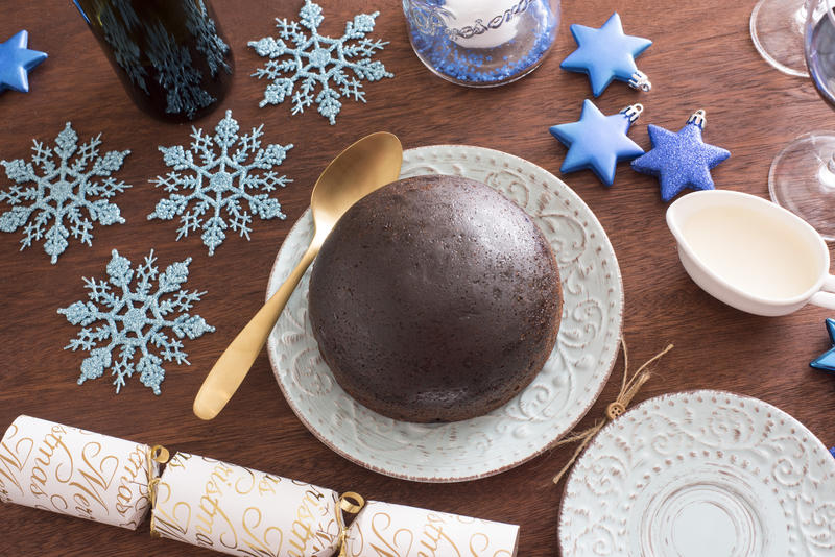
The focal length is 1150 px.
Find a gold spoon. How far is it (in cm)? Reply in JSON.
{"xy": [326, 211], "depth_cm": 70.8}
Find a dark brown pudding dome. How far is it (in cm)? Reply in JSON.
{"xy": [434, 300], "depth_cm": 61.8}
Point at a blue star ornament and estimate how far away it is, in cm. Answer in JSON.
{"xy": [681, 158], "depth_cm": 71.1}
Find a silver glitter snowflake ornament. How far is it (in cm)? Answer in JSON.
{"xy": [136, 320], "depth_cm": 71.9}
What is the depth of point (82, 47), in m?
0.81
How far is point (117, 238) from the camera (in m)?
0.74
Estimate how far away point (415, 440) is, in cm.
65.8
